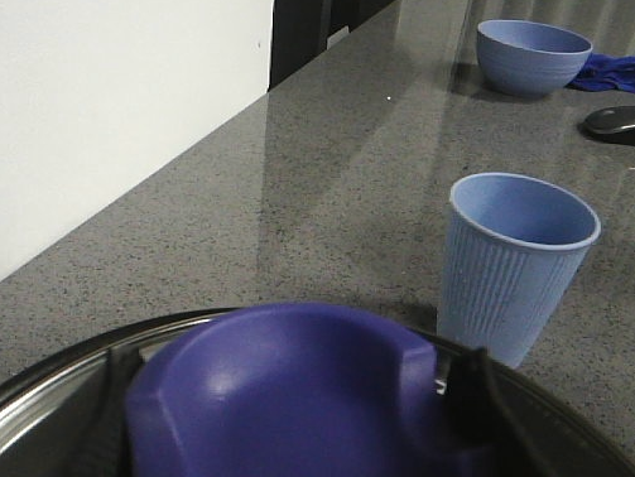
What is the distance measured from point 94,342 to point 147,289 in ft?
0.636

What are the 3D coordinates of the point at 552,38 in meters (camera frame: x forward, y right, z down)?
(0.829, 0.312, -0.267)

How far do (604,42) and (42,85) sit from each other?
100.1 cm

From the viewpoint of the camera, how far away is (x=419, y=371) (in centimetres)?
9.9

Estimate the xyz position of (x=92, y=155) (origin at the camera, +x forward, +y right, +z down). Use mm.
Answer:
(463, -170, -63)

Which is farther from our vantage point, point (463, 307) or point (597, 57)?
point (597, 57)

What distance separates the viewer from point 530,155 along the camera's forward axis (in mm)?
661

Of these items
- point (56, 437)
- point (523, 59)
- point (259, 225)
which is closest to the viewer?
point (56, 437)

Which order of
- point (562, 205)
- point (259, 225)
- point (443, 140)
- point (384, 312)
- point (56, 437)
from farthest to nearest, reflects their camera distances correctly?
point (443, 140) > point (259, 225) > point (384, 312) > point (562, 205) > point (56, 437)

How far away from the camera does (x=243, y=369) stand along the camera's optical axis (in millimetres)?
101

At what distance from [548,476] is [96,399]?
0.194 ft

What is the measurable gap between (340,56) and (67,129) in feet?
1.733

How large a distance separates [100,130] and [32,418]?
1.021 feet

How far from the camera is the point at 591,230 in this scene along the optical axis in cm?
34.4

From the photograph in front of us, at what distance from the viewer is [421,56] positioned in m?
0.911

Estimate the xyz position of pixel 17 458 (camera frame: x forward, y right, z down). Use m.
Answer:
(0.074, -0.036, 0.026)

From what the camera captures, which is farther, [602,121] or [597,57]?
[597,57]

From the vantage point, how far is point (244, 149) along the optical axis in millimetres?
596

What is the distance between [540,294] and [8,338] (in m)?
0.299

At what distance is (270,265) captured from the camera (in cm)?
45.0

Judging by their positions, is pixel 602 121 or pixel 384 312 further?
pixel 602 121

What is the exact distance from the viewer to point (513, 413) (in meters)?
0.086

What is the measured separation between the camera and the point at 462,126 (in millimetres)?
705
